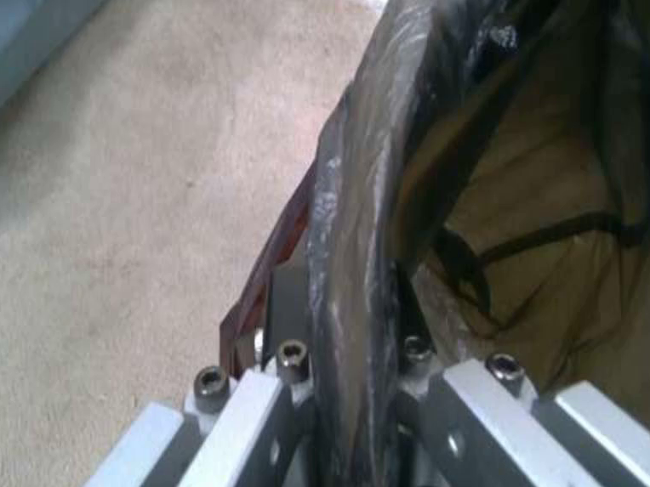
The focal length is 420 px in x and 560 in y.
**The spot at (23, 446) vs the dark plastic liner at (363, 212), which is nearer the lens?**
Checking the spot at (23, 446) against the dark plastic liner at (363, 212), the one with less depth is the dark plastic liner at (363, 212).

**how much farther is the spot at (143, 123) compared to the spot at (476, 31)
Answer in mm.**
The depth gap between the spot at (476, 31) and the farther spot at (143, 123) is 409mm.

**The spot at (505, 399) — depth? Answer in mm.**
The range from the camera to the spot at (505, 399) is 85mm.

**In three-dimensional space, how far apart are the dark plastic liner at (363, 212) and the spot at (143, 123)? Answer in mm.**
The segment joining the dark plastic liner at (363, 212) and the spot at (143, 123) has a length of 516mm.

